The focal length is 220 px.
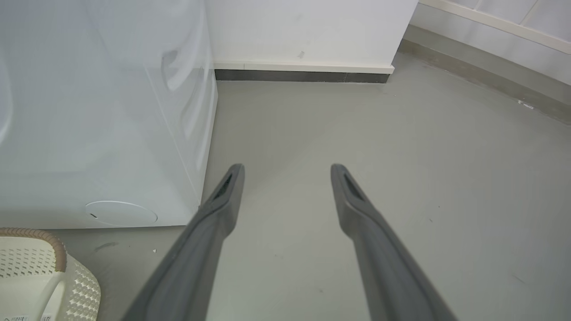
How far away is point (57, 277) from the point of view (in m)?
0.249

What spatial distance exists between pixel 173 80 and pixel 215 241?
1.099 ft

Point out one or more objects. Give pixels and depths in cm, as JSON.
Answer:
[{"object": "dark baseboard", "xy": [303, 76], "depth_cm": 85.6}]

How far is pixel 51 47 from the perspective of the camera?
16.5cm

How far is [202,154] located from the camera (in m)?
0.524

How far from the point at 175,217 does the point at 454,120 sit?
0.938m

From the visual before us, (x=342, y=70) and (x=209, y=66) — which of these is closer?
(x=209, y=66)

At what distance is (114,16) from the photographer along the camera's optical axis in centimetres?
18.8

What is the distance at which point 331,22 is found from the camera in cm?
71.8

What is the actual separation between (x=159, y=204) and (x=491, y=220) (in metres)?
0.740

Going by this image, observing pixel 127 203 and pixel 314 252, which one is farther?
pixel 314 252

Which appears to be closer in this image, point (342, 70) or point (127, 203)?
point (127, 203)

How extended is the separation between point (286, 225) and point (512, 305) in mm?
474

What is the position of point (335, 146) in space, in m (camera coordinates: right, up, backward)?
(0.151, 0.032, -0.655)

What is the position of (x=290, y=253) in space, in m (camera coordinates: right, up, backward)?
(0.012, -0.194, -0.444)

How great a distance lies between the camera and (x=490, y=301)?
0.406 metres

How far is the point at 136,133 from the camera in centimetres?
24.3

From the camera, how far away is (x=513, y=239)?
495mm
